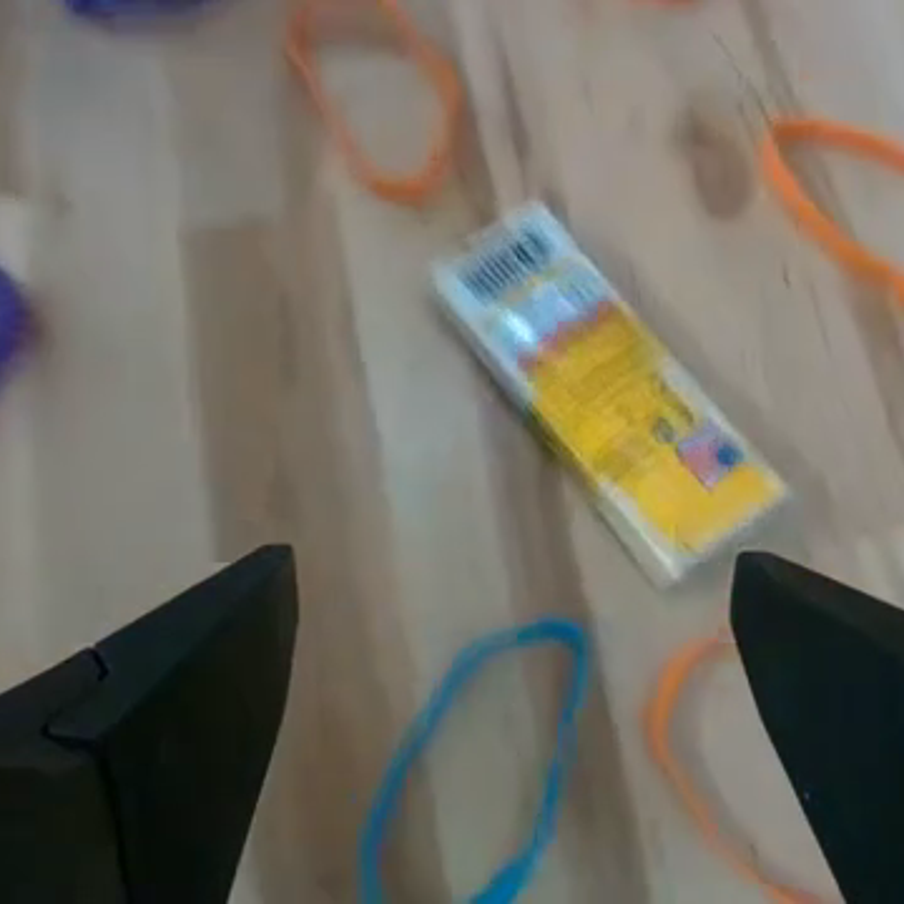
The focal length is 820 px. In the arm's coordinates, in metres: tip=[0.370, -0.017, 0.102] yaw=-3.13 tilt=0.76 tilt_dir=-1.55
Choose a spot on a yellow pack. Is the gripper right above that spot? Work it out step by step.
Yellow pack: pixel (591, 375)
Spot straight below the gripper: (492, 693)
Gap right in the image ≈ 0.025 m
Gap up in the image ≈ 0.073 m
Image right, in the arm's axes = (cos(yaw), sin(yaw)) = (cos(-3.13), sin(-3.13)) = (-1.000, -0.012)
Image up, in the arm's axes = (-sin(yaw), cos(yaw)) = (0.012, -1.000)
Move = gap right · image right + gap up · image up = 0.025 · (-1.000, -0.012) + 0.073 · (0.012, -1.000) = (-0.024, -0.073) m
Goal = tip + move = (0.370, -0.017) + (-0.024, -0.073) = (0.346, -0.090) m
Distance to move = √((-0.024)² + (-0.073)²) = 0.077 m
Lined up (within 0.02 m)? 0.077 ≥ 0.02, so no
